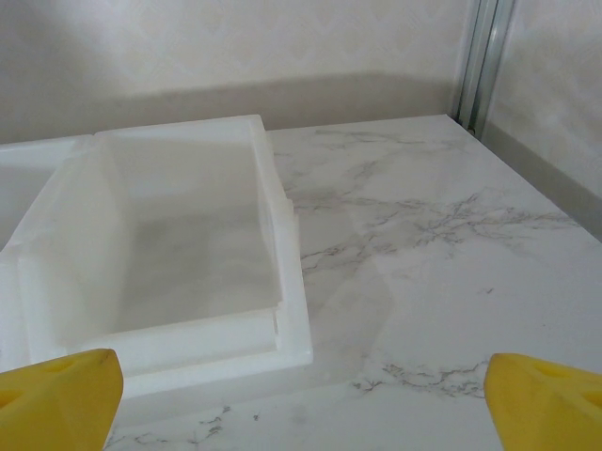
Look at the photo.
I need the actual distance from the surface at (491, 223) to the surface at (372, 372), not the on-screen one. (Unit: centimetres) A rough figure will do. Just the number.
17
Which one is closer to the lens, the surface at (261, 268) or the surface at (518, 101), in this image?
surface at (261, 268)
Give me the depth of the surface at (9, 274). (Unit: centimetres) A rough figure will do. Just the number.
15
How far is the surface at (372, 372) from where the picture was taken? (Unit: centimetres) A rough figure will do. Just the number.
19
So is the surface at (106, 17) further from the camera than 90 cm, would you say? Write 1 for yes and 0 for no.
0
